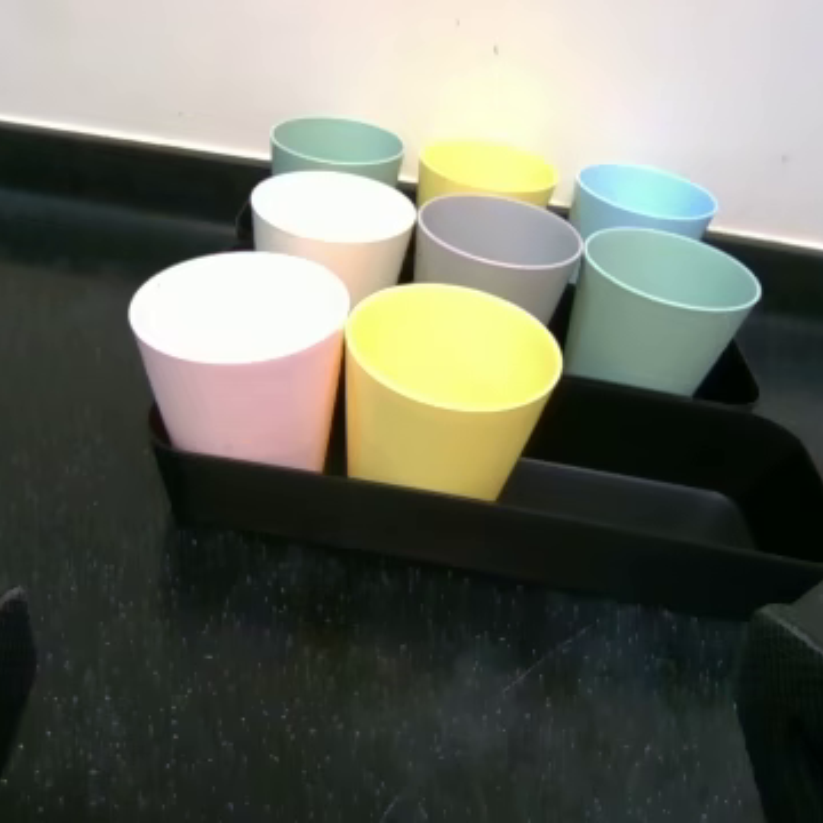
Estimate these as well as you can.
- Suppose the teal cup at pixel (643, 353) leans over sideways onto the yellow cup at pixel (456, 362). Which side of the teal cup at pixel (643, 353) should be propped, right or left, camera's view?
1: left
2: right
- 1
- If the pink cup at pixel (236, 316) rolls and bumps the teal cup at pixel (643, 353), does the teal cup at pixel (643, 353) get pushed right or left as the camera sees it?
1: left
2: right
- 2
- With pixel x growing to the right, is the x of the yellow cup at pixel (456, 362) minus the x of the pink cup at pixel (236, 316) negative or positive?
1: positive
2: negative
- 1
